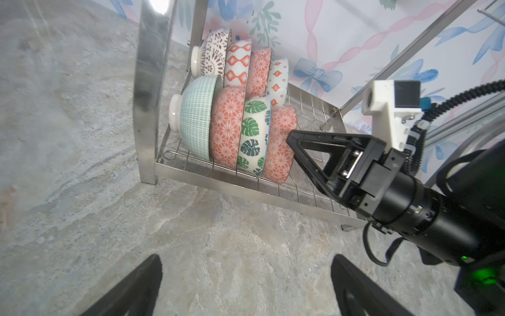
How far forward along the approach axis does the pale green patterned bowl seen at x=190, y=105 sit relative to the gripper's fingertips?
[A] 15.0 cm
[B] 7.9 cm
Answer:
A
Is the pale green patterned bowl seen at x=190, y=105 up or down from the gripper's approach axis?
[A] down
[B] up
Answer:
B
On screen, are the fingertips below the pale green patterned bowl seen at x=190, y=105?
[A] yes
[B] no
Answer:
A
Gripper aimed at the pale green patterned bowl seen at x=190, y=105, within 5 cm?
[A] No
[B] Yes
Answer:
A
